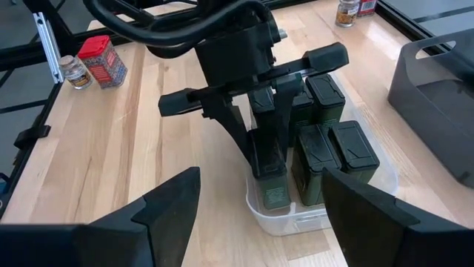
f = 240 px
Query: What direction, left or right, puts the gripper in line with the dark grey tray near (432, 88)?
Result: Right
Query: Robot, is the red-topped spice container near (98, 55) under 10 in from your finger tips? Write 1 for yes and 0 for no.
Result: 0
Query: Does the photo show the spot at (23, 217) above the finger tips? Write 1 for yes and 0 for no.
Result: 0
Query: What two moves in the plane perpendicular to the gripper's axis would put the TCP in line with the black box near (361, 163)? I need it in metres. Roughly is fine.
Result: Right 0.10 m, down 0.05 m
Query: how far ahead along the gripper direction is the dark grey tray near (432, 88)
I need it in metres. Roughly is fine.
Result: Approx. 0.28 m
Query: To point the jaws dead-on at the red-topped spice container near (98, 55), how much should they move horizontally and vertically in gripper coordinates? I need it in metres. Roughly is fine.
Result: Left 0.27 m, up 0.04 m
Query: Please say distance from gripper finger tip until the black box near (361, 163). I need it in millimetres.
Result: Approx. 152 mm
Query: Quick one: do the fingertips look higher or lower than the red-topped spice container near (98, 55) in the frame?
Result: Lower
